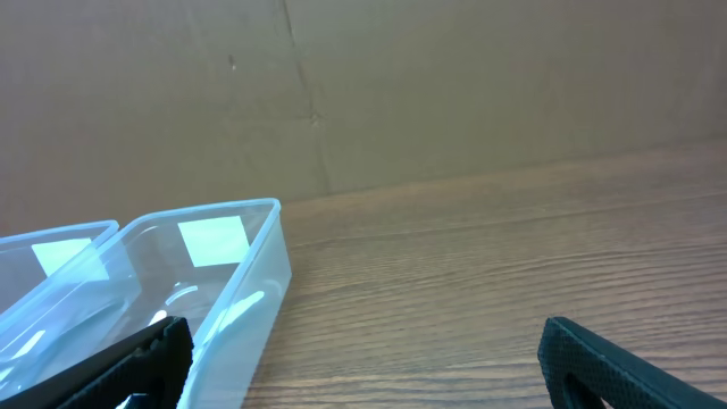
<question>For this photo, is the point at [216, 41] or the point at [331, 277] closer to the camera?
A. the point at [216, 41]
B. the point at [331, 277]</question>
<answer>B</answer>
<question>How far does the point at [554, 32] lie from the point of view of this shot?
A. 137.8 centimeters
B. 84.3 centimeters
C. 51.6 centimeters
D. 225.1 centimeters</question>
<answer>C</answer>
<question>What's the distance from my viewpoint to the point at [325, 110]?
A. 36.4 centimeters
B. 58.3 centimeters</question>
<answer>B</answer>
<question>Find the depth of the point at [386, 73].
A. 31.0 centimeters
B. 98.5 centimeters
C. 55.2 centimeters
D. 175.8 centimeters</question>
<answer>C</answer>
